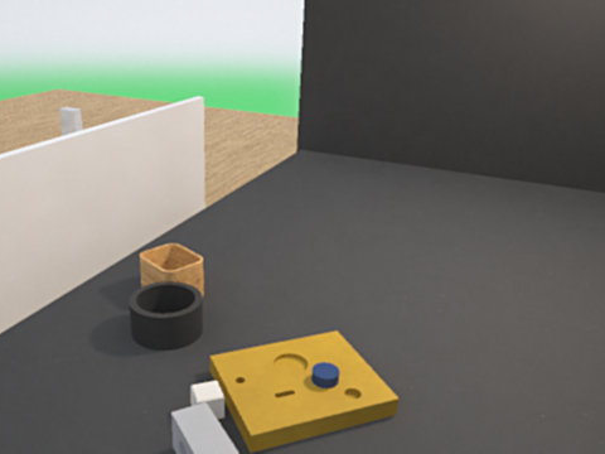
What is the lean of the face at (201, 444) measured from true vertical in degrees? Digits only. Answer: 90
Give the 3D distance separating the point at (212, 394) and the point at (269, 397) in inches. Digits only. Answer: 2.4
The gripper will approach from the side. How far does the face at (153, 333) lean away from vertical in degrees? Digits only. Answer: 0
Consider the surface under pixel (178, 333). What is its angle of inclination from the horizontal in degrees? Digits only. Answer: 90
